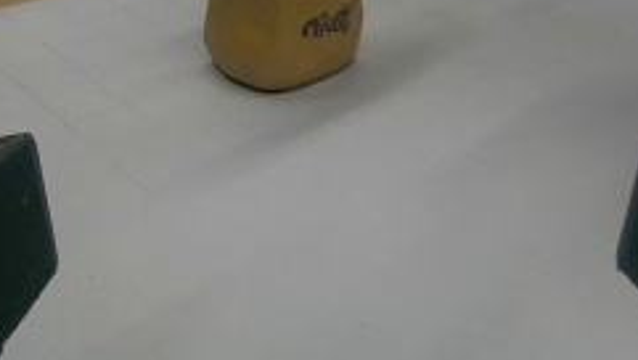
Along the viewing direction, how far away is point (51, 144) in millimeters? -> It's 248 mm away.
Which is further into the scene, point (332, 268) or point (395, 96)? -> Probably point (395, 96).
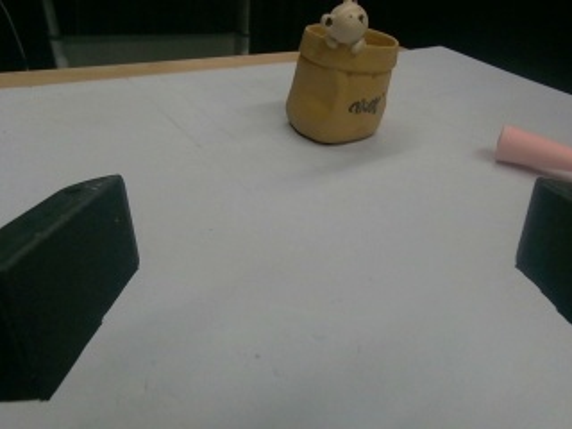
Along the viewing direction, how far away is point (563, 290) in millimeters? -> It's 78 mm away.
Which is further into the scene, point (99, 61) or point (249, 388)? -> Probably point (99, 61).
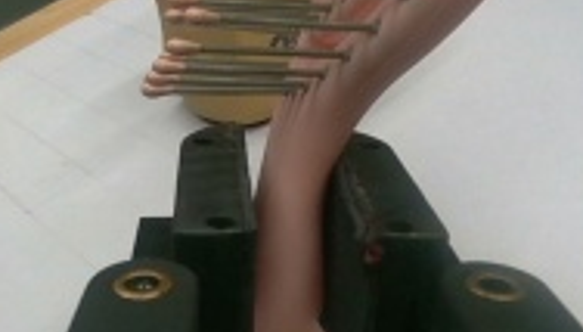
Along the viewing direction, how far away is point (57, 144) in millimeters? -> It's 306 mm away.
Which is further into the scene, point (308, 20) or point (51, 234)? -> Probably point (51, 234).
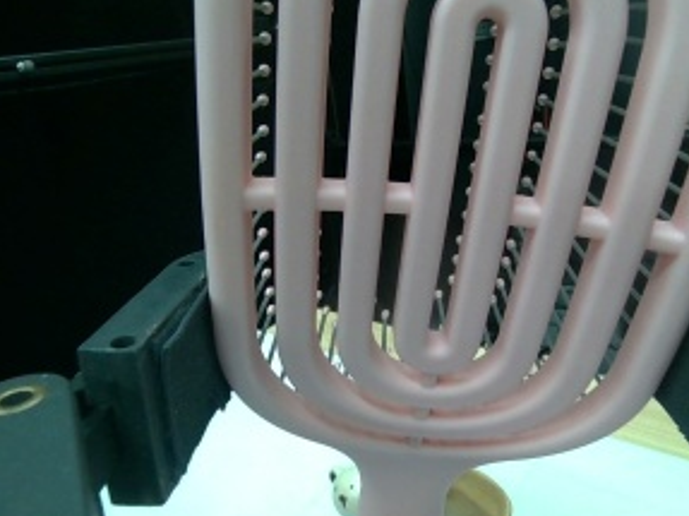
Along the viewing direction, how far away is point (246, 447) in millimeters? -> It's 435 mm away.
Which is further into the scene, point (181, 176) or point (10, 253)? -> Probably point (181, 176).
